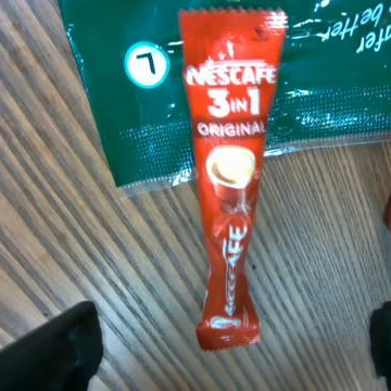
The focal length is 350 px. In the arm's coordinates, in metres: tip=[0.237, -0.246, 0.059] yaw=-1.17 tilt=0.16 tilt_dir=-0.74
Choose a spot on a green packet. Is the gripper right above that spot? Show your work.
Green packet: pixel (294, 87)
Going straight down, the gripper lands at: (220, 230)
Offset right in the picture ≈ 0.029 m
Offset up in the picture ≈ 0.055 m
Picture right, in the arm's axes = (cos(yaw), sin(yaw)) = (cos(-1.17), sin(-1.17)) = (0.390, -0.921)
Picture up, in the arm's axes = (-sin(yaw), cos(yaw)) = (0.921, 0.390)
Move = offset right × picture right + offset up × picture up = 0.029 × (0.390, -0.921) + 0.055 × (0.921, 0.390) = (0.062, -0.005) m
New position = tip + move = (0.237, -0.246) + (0.062, -0.005) = (0.299, -0.251) m
Distance to move = √(0.062² + (-0.005)²) = 0.062 m
Lined up (within 0.02 m)? 0.062 ≥ 0.02, so no
